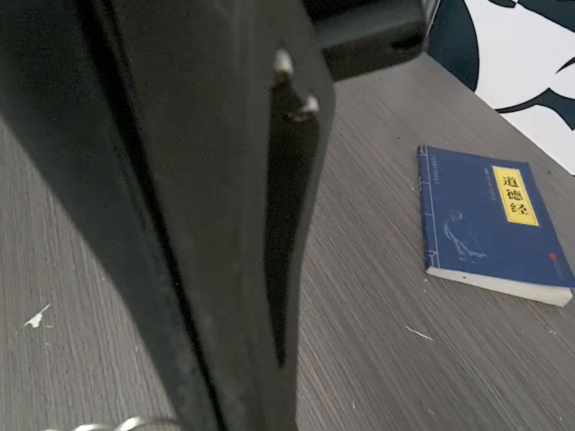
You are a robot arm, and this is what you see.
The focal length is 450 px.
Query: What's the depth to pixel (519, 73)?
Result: The camera is 0.645 m from pixel (519, 73).
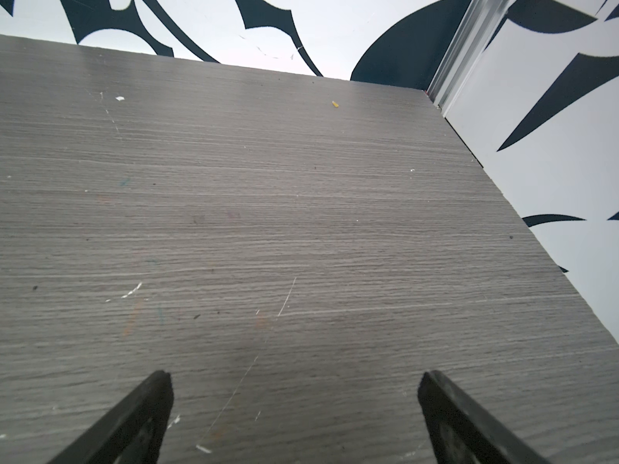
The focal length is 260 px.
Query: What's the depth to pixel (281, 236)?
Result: The camera is 0.196 m from pixel (281, 236).
